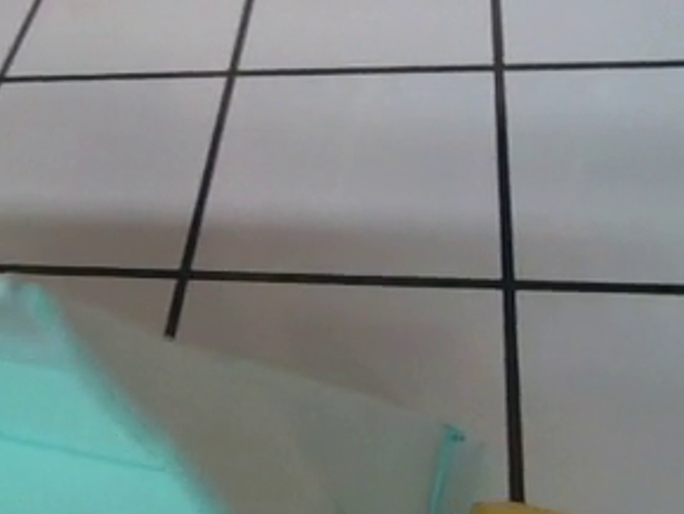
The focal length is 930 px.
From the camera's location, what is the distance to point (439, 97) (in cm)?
34.3

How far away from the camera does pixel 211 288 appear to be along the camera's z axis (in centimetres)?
29.3

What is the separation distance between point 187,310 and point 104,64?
13.5 cm

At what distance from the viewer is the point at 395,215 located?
30.8cm

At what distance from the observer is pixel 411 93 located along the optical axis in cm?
34.6

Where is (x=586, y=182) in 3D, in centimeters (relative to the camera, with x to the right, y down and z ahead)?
(7.6, -2.4, 31.2)

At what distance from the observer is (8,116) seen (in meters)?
0.354

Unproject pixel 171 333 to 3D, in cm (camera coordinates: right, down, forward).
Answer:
(-5.3, 2.3, 28.3)

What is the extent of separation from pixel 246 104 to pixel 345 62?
0.138ft

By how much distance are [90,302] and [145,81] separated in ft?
0.366

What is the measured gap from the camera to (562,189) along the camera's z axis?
0.311 meters

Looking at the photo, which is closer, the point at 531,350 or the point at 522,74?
the point at 531,350

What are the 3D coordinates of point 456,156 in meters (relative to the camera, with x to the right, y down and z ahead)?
(0.037, -0.034, 0.324)

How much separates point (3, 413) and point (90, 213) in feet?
0.294

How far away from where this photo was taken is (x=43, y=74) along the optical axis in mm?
371

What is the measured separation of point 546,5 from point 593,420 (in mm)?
180

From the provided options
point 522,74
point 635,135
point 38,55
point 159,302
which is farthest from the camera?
point 38,55

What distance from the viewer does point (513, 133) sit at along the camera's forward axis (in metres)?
0.328

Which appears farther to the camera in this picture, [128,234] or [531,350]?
[128,234]

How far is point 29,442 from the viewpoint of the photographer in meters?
0.258

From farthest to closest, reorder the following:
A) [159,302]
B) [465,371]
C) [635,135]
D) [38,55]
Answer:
[38,55], [635,135], [159,302], [465,371]

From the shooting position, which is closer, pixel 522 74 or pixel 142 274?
pixel 142 274

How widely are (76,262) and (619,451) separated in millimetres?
173
